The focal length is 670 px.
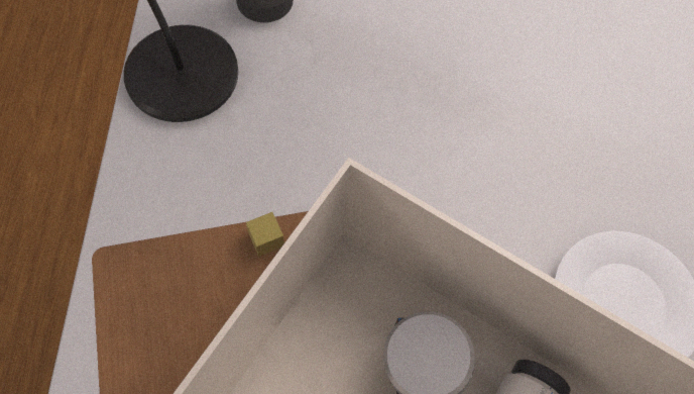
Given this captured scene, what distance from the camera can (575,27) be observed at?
2.973 ft

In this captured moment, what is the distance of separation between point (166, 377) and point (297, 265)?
19.1 cm

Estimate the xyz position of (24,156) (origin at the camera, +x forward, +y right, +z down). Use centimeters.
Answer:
(180.4, -86.9, -11.0)

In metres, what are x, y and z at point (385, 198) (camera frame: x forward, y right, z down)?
(0.625, 0.036, 0.002)

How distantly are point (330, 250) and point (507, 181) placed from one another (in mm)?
231

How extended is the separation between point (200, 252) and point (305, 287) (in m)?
0.125

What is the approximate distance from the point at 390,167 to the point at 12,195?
1.329m

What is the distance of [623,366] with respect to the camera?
0.618m

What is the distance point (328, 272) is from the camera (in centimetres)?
74.3

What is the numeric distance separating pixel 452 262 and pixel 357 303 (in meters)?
0.129

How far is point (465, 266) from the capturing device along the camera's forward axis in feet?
2.110

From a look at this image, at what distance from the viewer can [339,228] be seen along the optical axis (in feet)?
2.385

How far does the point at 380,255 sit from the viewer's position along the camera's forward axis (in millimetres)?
749

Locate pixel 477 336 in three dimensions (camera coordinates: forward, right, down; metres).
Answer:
(0.720, 0.139, 0.149)

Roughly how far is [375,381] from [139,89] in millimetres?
443

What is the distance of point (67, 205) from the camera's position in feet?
5.737

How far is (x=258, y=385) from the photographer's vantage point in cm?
68.8

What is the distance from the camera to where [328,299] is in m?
0.730
